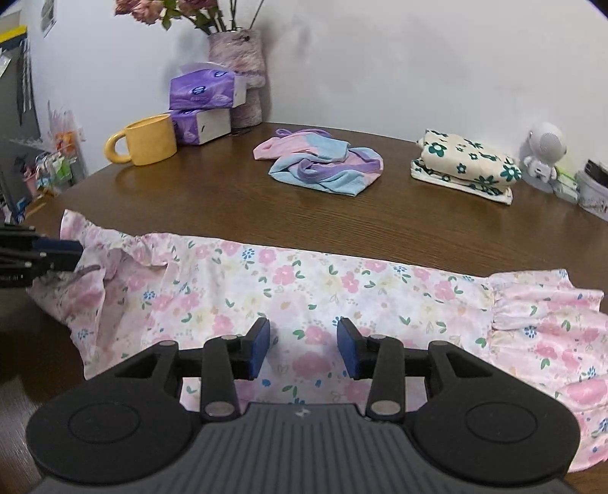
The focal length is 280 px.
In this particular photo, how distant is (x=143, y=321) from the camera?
0.560 ft

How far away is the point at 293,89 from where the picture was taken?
59.8cm

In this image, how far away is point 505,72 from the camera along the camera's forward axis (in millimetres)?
362

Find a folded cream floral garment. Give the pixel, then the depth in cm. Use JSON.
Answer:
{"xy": [464, 163], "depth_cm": 32.9}

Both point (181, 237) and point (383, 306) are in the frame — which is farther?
point (181, 237)

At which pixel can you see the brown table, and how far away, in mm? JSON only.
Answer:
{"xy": [213, 198], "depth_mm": 325}

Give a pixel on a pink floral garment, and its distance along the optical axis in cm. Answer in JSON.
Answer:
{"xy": [323, 281], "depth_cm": 19.7}

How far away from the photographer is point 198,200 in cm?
32.3

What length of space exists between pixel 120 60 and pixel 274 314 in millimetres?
1238

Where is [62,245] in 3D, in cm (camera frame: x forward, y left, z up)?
(19.8, 23.0, 1.2)

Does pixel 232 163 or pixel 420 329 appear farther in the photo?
pixel 232 163

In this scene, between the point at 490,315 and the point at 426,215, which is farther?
the point at 426,215

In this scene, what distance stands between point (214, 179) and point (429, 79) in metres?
0.466

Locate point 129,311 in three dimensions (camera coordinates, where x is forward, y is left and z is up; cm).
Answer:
(17.6, 12.7, -3.9)

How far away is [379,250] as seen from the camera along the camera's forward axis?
24.3 cm

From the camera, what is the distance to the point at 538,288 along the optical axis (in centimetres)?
15.4

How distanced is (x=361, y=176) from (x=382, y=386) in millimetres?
299

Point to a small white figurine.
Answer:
[543,152]

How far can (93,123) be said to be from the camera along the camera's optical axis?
1.048 meters

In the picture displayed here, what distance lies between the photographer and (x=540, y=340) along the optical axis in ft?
0.428

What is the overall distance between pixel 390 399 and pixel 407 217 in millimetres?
257
